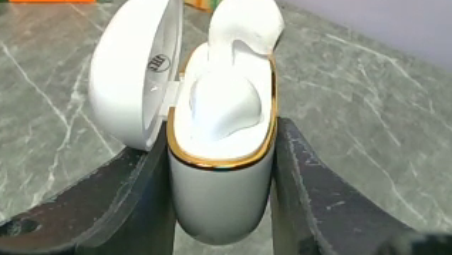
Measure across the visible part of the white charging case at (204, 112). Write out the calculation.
Physical size ~ 3.8 cm
Edges: (91, 105), (277, 118)
Apparent size = sqrt((277 - 91)**2 + (118 - 105)**2) = 186 px
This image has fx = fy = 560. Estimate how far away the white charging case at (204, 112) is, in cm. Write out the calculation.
Distance from the camera = focal length * physical size / apparent size = 560 * 3.8 / 186 = 11.4 cm
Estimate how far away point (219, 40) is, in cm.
12.6
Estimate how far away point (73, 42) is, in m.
0.667
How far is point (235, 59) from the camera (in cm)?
12.7
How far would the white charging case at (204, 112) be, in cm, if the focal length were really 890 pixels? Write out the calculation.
Distance from the camera = focal length * physical size / apparent size = 890 * 3.8 / 186 = 18.2 cm
